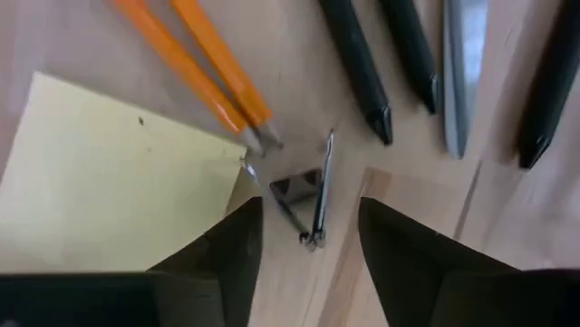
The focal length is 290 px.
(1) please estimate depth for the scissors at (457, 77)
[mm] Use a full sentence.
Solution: The distance from the camera to the scissors at (457, 77) is 107 millimetres.
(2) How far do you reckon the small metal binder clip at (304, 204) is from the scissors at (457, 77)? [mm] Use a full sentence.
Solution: The distance from the small metal binder clip at (304, 204) to the scissors at (457, 77) is 73 millimetres.
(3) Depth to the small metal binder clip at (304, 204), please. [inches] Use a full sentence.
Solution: The z-distance from the camera to the small metal binder clip at (304, 204) is 4.5 inches.
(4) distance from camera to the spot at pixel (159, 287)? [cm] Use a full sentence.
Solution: The camera sees the spot at pixel (159, 287) at a depth of 3.4 centimetres.
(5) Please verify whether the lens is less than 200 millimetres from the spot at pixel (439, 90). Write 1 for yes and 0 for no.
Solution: 1
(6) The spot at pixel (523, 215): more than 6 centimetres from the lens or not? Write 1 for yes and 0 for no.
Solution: 1
